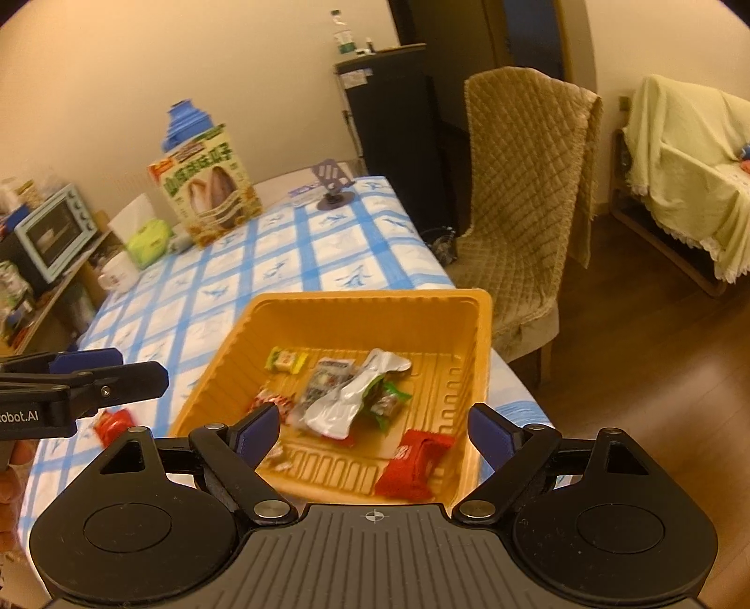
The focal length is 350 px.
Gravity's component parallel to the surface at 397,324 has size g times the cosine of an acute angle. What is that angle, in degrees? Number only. 14
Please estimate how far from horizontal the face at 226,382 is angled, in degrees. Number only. 75
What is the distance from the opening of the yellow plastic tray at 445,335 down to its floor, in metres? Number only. 0.065
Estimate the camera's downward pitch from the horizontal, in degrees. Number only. 39
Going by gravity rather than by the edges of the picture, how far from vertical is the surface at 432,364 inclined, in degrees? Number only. 88
